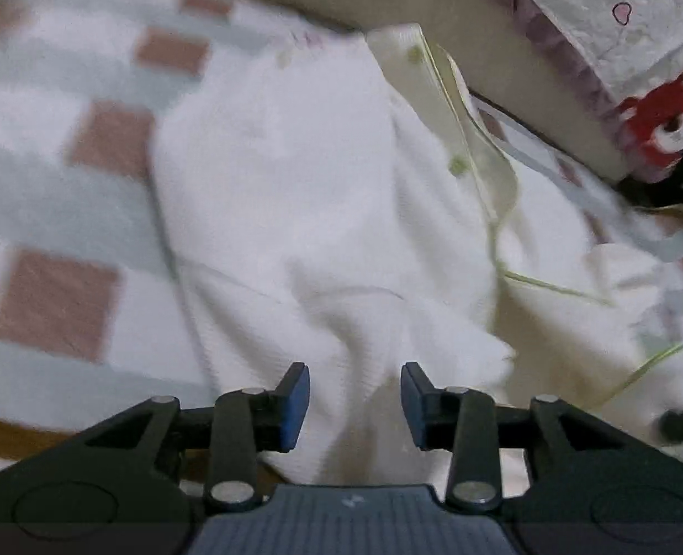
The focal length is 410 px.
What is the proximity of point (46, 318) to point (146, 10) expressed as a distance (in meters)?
0.357

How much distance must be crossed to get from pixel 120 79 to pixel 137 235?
0.526 ft

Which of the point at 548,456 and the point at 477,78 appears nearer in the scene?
the point at 548,456

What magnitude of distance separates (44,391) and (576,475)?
0.208m

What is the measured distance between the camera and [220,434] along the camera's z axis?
8.1cm

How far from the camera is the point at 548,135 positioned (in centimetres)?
62.4

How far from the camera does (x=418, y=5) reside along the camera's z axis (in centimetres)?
45.6

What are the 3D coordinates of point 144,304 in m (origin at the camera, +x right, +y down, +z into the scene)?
(-0.102, 0.013, 0.196)

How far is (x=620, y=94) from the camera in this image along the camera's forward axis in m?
0.522

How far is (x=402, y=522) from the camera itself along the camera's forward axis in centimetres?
5.3

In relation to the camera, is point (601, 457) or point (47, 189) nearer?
point (601, 457)

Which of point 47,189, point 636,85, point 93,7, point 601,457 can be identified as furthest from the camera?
point 636,85

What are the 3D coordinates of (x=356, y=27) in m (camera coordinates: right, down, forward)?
(0.019, -0.340, 0.486)

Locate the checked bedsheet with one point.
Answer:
[59,168]

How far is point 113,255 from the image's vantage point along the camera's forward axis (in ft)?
0.659

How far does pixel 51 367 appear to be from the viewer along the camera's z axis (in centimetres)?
16.1

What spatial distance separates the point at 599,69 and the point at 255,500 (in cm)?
70.4

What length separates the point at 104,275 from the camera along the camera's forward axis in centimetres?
19.3
